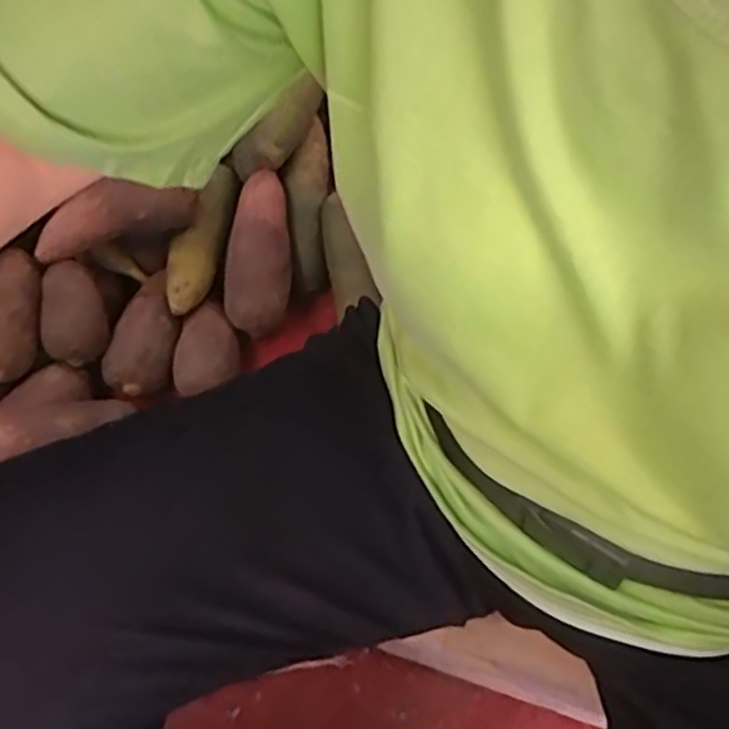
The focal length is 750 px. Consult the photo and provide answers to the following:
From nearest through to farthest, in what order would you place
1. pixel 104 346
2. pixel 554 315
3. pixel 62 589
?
pixel 554 315
pixel 62 589
pixel 104 346

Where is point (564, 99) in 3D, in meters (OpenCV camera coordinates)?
(0.060, -0.080, 0.225)

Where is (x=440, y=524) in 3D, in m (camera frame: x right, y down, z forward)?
(0.041, 0.087, 0.404)

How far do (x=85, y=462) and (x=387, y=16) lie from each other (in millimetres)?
231

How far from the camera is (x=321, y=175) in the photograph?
2.974 feet

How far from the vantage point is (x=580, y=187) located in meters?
0.24

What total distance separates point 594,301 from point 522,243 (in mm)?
32

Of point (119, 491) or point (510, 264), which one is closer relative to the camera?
point (510, 264)

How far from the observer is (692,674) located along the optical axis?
0.37 m

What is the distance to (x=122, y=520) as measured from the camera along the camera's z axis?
1.078 feet

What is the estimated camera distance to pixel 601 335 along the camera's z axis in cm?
26.9

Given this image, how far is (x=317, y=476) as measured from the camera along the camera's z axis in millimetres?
375

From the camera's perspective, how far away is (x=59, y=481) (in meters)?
0.33

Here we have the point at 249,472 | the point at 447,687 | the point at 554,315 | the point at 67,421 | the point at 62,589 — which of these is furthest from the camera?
the point at 67,421

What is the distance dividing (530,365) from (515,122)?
0.10 m

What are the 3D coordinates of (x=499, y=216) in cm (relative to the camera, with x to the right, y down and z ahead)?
(4.8, -5.3, 26.6)

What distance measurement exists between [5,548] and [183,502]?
75 mm

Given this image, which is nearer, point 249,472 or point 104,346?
point 249,472

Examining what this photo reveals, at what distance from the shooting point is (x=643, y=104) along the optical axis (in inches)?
8.14

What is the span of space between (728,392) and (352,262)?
0.64 metres

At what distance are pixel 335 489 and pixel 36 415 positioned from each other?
0.50 metres

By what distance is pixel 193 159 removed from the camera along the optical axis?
34.2 cm

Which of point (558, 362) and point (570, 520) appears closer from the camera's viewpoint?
point (558, 362)
